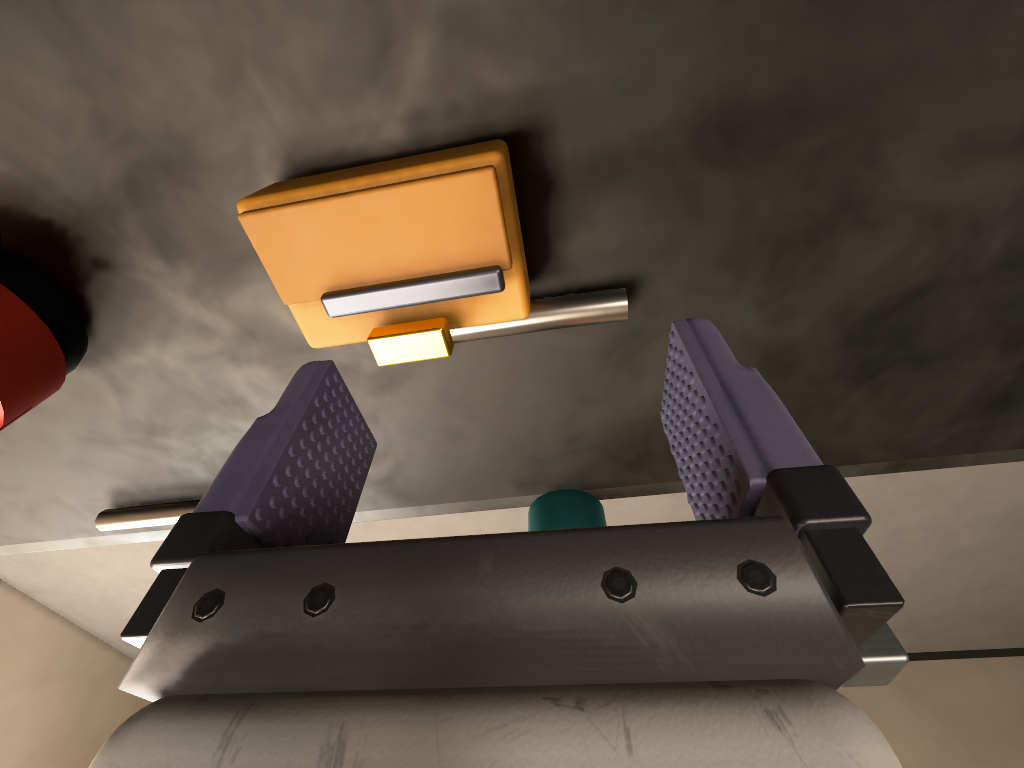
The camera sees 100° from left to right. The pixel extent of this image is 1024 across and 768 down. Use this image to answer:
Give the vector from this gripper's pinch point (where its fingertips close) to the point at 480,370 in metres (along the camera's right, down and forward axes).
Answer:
(-0.022, -0.012, 0.196)

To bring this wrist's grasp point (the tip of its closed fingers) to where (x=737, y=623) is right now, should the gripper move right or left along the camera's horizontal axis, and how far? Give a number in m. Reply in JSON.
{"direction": "right", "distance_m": 0.030}

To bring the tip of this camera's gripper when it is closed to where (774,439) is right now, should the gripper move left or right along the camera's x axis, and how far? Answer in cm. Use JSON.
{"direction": "right", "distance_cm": 5.1}

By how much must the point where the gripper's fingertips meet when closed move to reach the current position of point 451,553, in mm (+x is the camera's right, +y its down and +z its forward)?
(-7, 24, -66)

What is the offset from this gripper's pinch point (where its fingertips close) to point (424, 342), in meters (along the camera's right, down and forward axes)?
(-0.047, -0.025, 0.109)

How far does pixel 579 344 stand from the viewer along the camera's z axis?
1.024 ft

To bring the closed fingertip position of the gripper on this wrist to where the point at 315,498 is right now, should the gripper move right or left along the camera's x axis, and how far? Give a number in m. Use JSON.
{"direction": "left", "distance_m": 0.047}

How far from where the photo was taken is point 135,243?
27.4 cm

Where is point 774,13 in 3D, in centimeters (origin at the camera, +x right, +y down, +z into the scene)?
(12.3, -17.4, 20.2)

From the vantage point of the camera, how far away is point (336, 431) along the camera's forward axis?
0.121m

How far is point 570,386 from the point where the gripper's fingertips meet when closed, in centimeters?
20.9

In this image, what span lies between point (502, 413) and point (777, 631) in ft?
0.998

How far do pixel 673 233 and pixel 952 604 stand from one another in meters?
3.108

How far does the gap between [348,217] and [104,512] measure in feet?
1.464

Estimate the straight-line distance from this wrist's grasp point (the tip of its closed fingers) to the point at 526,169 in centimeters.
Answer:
16.7

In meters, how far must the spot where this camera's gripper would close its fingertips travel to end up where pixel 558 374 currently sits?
0.201

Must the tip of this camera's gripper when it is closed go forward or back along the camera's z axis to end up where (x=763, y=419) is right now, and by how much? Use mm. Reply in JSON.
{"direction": "back", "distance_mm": 48}

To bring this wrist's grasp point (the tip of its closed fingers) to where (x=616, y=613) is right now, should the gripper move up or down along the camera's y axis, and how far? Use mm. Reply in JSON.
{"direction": "down", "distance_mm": 28}

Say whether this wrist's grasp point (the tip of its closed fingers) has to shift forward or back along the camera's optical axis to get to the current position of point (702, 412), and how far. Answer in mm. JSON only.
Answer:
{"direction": "back", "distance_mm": 35}

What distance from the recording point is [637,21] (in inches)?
8.05
